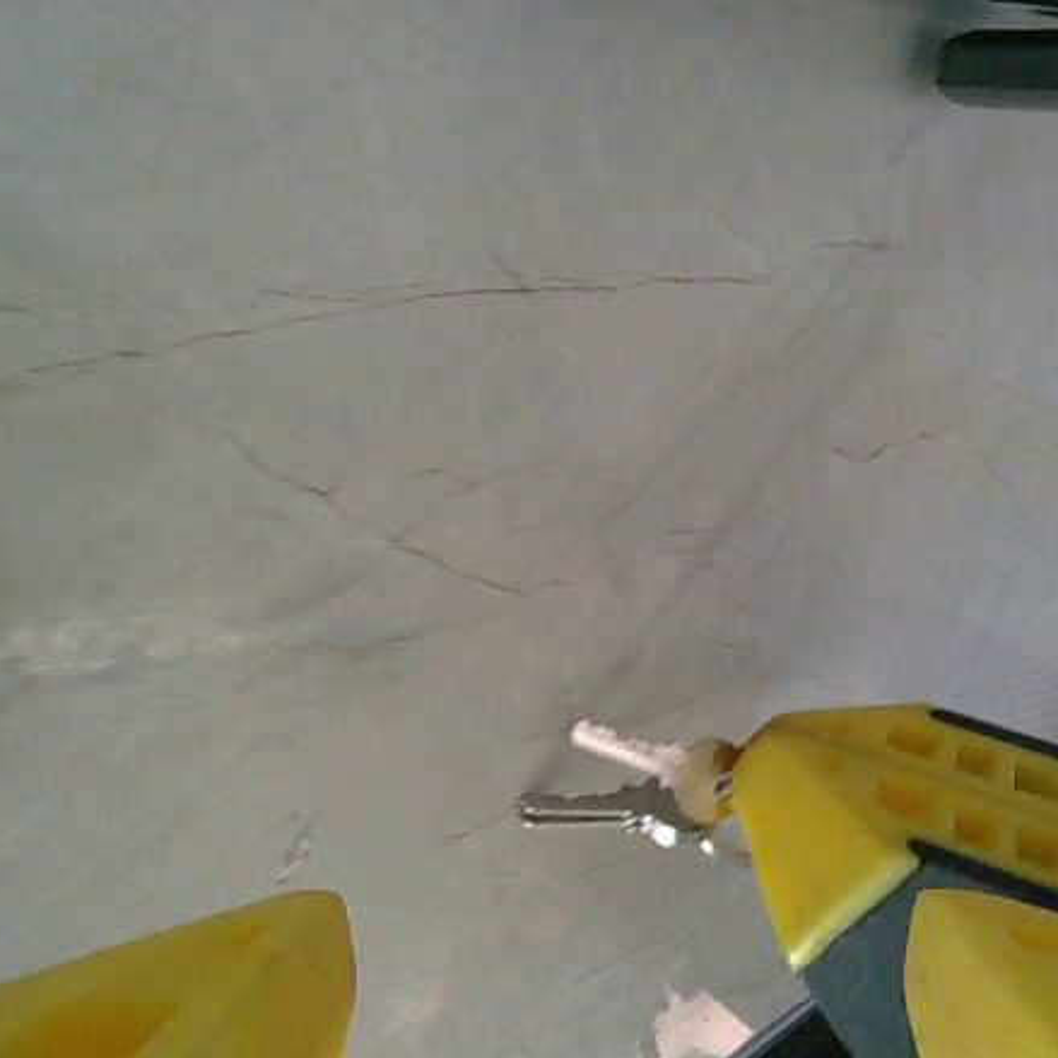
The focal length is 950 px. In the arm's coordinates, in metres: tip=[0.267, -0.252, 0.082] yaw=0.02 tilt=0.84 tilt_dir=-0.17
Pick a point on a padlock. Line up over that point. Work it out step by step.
Padlock: at (1039, 66)
Going straight down, the gripper lands at: (278, 665)
Error right in the image ≈ 0.138 m
Error up in the image ≈ 0.064 m
Image right, in the arm's axes = (cos(yaw), sin(yaw)) = (cos(0.02), sin(0.02)) = (1.000, 0.020)
Image up, in the arm's axes = (-sin(yaw), cos(yaw)) = (-0.020, 1.000)
Move = error right × image right + error up × image up = 0.138 × (1.000, 0.020) + 0.064 × (-0.020, 1.000) = (0.137, 0.067) m
Target = tip + move = (0.267, -0.252) + (0.137, 0.067) = (0.404, -0.185) m
Length of the move = √(0.137² + 0.067²) = 0.153 m
Lined up before the move (within 0.02 m)? 0.153 ≥ 0.02, so no
